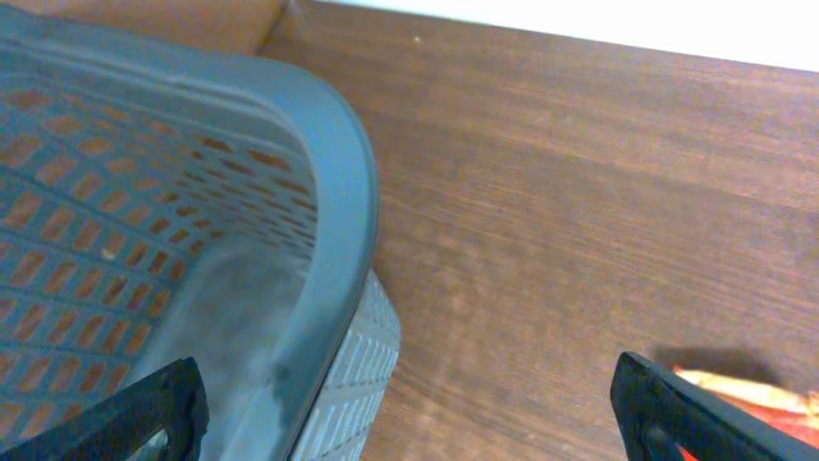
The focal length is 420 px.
### From fingertips to the grey perforated plastic basket seen at (192, 256), what's the distance? Roughly is fine. Tell me briefly.
Close to 37 cm.

